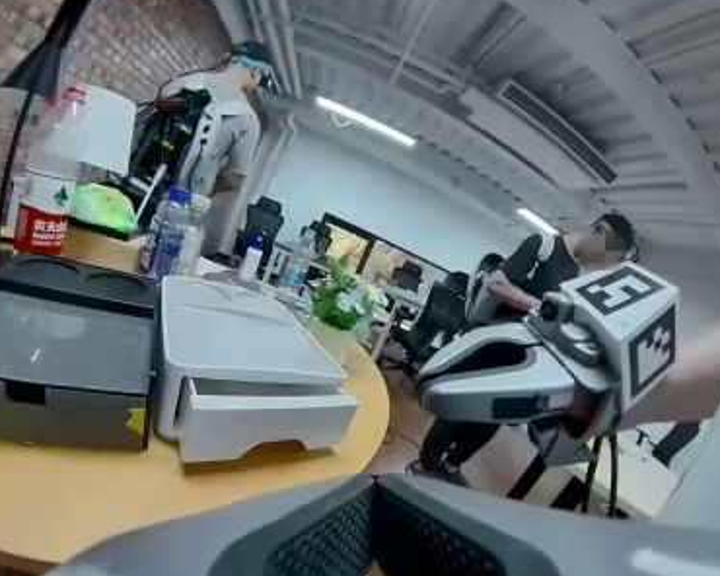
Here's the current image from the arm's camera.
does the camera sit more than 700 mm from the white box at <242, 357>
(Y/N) N
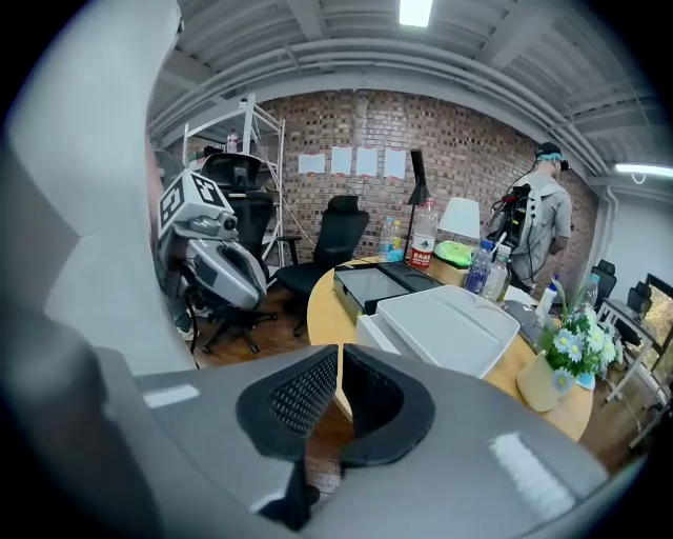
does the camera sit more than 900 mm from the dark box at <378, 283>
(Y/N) N
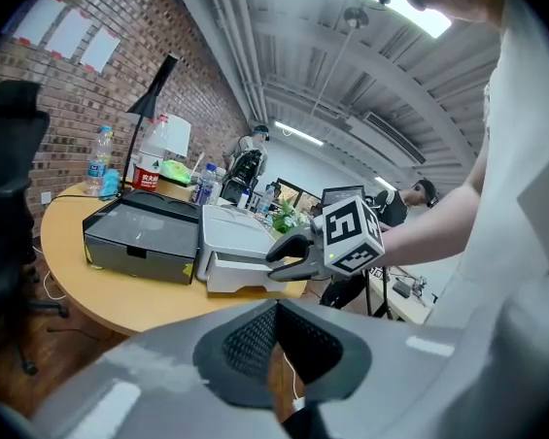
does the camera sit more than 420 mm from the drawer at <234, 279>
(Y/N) N
